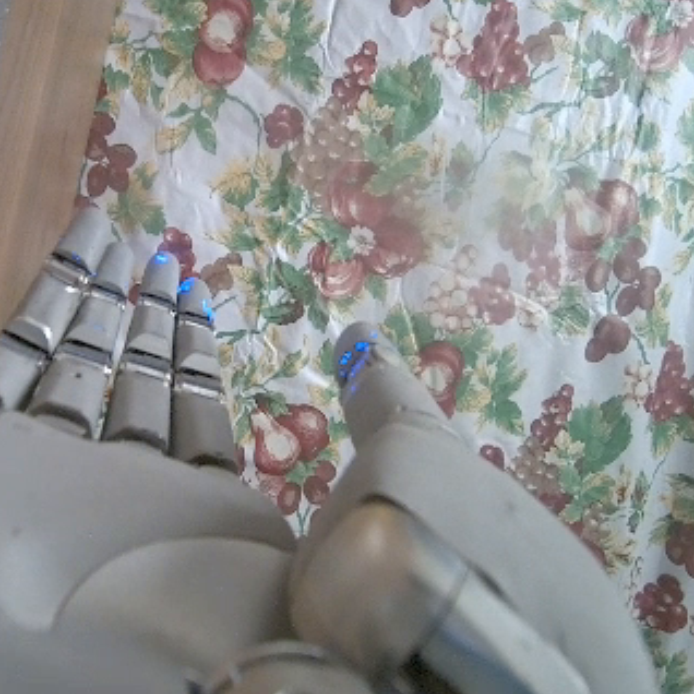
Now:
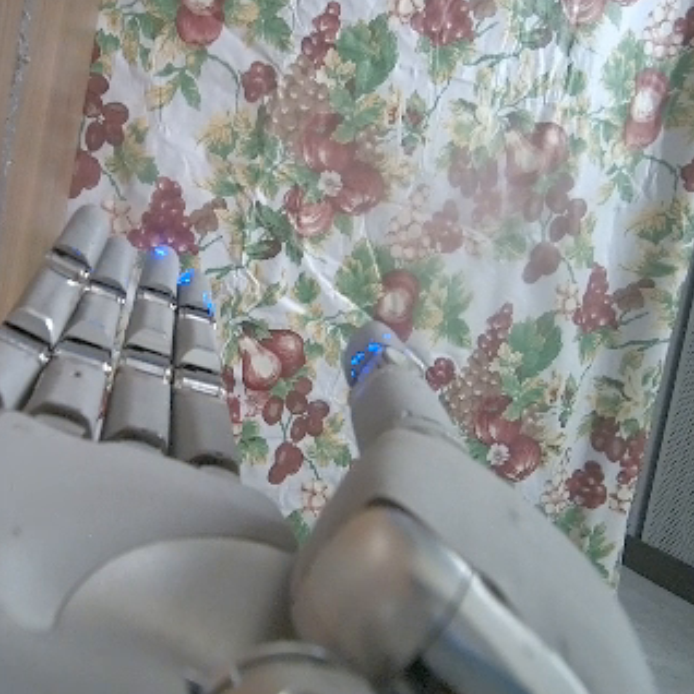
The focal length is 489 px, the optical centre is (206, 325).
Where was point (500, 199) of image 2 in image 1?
[559, 265]
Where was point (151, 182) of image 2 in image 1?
[158, 232]
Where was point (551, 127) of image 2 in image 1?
[618, 185]
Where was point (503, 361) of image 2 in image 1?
[561, 451]
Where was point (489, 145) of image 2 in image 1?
[547, 203]
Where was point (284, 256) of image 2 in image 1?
[307, 321]
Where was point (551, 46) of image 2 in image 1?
[618, 95]
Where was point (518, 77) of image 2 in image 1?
[580, 128]
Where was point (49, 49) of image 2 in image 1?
[33, 82]
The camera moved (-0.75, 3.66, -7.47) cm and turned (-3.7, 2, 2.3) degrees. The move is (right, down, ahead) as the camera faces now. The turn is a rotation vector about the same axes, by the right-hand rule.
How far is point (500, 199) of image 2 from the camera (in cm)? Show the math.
In image 1: (559, 265)
Lens distortion: small, but non-square pixels can throw off triangulation
Depth by eye: about 62.5 cm
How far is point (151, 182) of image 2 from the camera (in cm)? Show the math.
In image 1: (158, 232)
Lens distortion: small, but non-square pixels can throw off triangulation
Depth by eye: about 57.5 cm
